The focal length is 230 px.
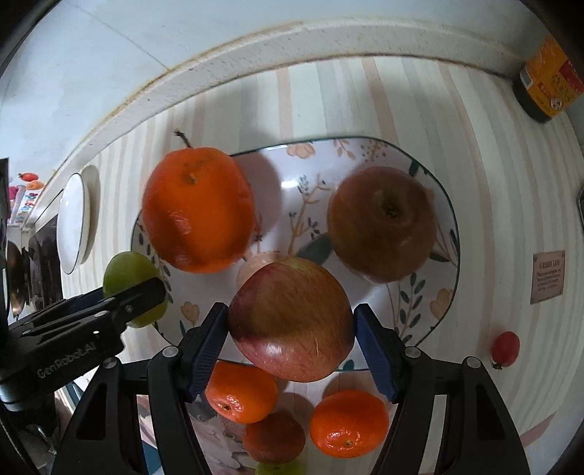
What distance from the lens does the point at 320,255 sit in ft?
0.53

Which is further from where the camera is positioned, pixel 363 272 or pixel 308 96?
pixel 308 96

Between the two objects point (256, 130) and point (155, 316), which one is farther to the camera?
point (256, 130)

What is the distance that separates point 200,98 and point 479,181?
0.29 m

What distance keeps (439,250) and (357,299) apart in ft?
0.22

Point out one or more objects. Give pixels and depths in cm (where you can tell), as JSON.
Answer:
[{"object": "floral plate", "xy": [365, 154], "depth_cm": 13.7}, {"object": "pale painted wall", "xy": [110, 55]}, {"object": "orange label", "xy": [548, 80]}, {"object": "small red tomato", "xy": [506, 347]}, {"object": "red apple", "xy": [292, 318], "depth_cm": 9.0}]

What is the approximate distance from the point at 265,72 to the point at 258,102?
4.0 centimetres

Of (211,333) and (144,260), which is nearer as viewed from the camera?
(211,333)

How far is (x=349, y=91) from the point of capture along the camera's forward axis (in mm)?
159

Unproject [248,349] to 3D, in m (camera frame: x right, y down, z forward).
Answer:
(-0.020, 0.047, 0.096)

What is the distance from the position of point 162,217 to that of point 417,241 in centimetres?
13.2

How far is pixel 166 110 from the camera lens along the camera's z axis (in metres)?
0.21

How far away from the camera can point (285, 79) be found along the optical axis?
17.3 centimetres

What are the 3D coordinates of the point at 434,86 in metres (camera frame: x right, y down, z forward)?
(0.135, -0.151, 0.137)

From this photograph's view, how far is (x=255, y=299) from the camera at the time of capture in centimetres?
9.4

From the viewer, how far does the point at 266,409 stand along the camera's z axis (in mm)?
145

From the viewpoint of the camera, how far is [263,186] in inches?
6.59

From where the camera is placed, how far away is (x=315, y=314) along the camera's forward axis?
0.301 feet
